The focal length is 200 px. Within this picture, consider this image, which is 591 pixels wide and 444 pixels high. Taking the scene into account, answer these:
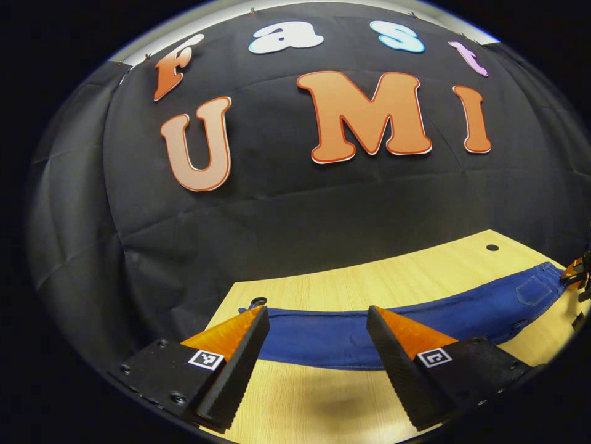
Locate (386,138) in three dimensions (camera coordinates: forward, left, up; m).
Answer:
(0.468, -0.250, 0.271)

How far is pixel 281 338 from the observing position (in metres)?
0.402

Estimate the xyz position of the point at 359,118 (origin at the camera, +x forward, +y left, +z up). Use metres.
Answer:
(0.453, -0.167, 0.325)

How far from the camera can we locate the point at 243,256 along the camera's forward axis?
0.697 meters

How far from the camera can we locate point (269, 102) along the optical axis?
0.463m

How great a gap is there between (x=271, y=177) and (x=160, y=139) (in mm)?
460

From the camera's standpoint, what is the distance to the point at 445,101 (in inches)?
14.80

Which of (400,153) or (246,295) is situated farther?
(246,295)

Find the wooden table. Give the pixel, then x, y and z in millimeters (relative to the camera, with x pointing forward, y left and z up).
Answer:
(390, 280), at (525, -287, -205)

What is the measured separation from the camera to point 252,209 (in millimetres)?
612

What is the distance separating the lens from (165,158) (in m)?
0.549

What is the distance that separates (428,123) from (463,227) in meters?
0.452

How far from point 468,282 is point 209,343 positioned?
0.617 m

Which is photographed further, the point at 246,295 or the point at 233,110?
the point at 246,295

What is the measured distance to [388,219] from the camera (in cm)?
57.2

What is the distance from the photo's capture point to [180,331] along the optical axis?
651 mm

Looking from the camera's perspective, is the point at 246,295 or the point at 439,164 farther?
the point at 246,295

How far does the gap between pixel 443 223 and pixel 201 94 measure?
964 millimetres
